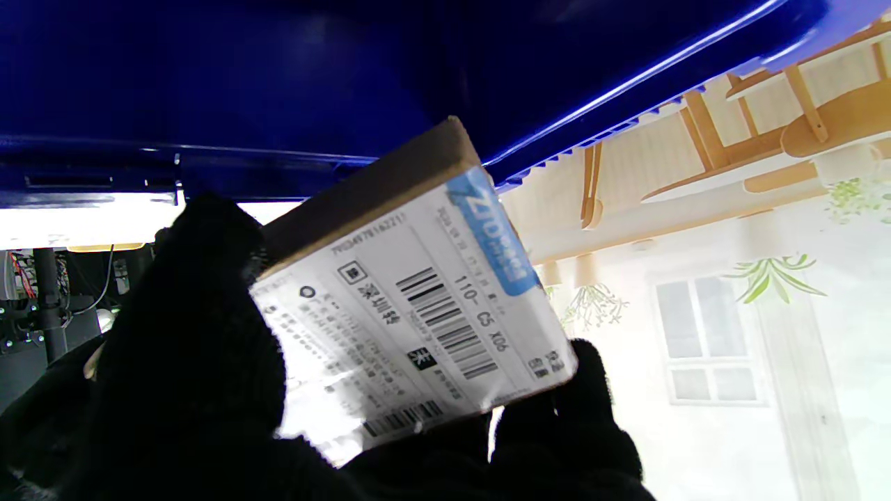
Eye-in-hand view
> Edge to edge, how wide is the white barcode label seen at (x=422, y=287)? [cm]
1.0 cm
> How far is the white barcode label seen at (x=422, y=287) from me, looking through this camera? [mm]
96 mm
